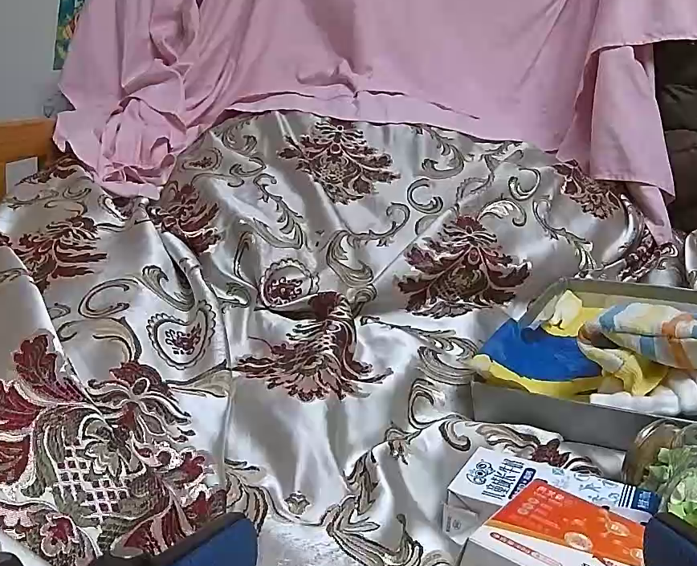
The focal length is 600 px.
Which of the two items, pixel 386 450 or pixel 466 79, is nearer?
pixel 386 450

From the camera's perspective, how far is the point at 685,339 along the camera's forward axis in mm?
357

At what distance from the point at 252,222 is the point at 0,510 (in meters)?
0.447

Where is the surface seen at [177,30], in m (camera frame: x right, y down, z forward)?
(-0.355, -0.512, 1.104)

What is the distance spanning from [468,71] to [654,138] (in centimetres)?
41.0

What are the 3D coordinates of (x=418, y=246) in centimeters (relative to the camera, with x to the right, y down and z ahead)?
(7.6, -4.1, 65.8)

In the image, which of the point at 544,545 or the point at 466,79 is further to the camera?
the point at 466,79

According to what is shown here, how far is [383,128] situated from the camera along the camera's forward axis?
2.855ft

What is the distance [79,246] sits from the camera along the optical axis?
0.534 metres

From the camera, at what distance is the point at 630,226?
2.577 feet

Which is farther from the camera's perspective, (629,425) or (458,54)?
(458,54)

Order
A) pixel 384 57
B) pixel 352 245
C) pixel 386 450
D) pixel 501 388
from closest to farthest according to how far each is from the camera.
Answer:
pixel 386 450, pixel 501 388, pixel 352 245, pixel 384 57

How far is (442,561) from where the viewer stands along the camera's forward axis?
0.855ft

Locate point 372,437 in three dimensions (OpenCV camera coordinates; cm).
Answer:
(1.5, 10.3, 39.3)

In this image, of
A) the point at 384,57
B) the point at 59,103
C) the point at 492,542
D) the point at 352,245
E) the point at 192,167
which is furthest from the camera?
the point at 59,103

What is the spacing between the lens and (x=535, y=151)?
841 millimetres

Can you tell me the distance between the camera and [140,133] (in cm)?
89.6

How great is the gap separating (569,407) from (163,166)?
2.199 feet

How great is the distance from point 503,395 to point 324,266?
27.3 centimetres

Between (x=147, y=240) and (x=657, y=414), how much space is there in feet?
1.546

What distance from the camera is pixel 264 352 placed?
20.11 inches

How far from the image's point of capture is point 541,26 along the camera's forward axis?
3.658 ft

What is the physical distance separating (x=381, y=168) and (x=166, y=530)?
64.0 centimetres
